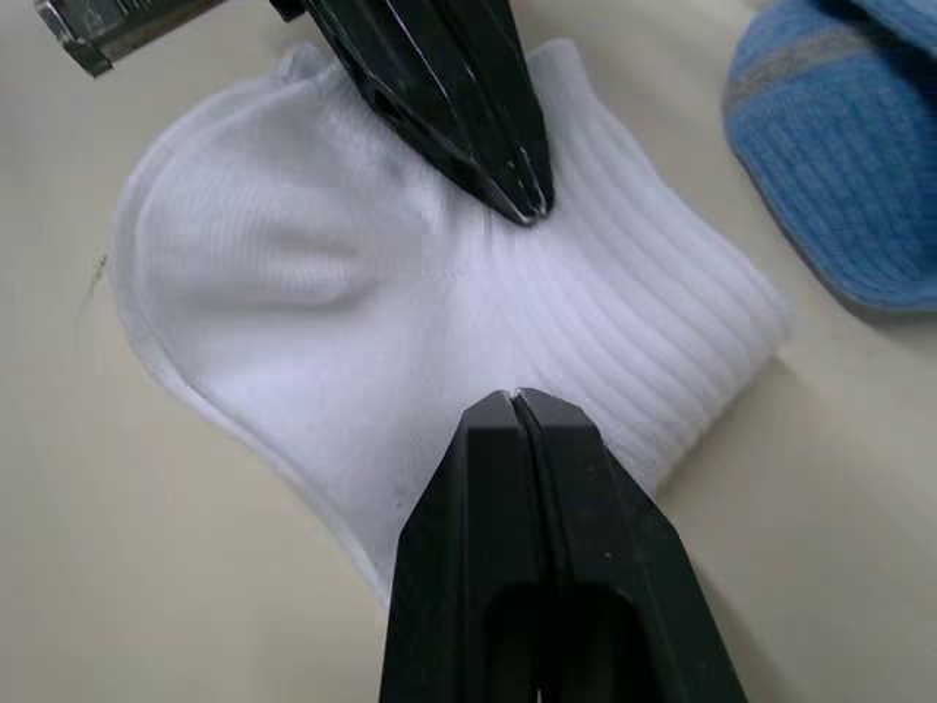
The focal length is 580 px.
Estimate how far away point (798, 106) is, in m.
0.121
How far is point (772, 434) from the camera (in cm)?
10.3
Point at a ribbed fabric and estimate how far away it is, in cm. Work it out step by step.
Location: (314, 289)
Endpoints: (250, 443), (626, 132)
Apparent size = √((626 − 250)² + (443 − 132)²) = 488 px
Real size ≈ 9.8 cm
Distance from the camera = focal length × real size / apparent size = 580 × 9.8 / 488 = 11.6 cm
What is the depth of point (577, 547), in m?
0.060
